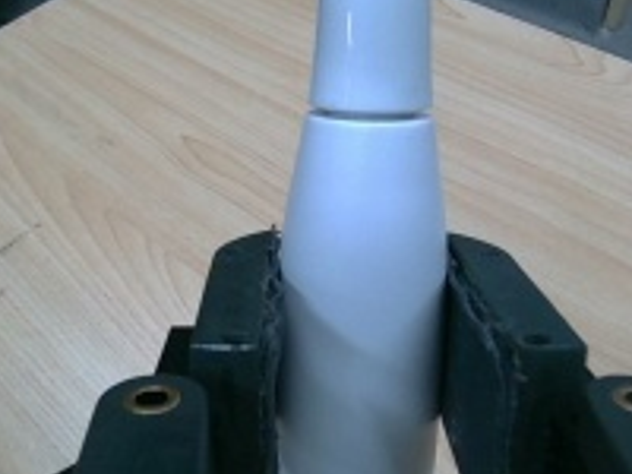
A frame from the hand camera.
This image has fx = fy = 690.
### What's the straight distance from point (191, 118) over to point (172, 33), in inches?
Straight line: 3.0 inches.

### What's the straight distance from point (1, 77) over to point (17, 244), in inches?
Straight line: 5.0 inches.

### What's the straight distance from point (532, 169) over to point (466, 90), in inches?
Straight line: 2.4 inches.

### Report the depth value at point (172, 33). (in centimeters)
39.1 centimeters or so.

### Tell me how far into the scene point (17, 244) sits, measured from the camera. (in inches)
The depth is 11.7 inches.

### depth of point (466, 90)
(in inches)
Around 13.8 inches.

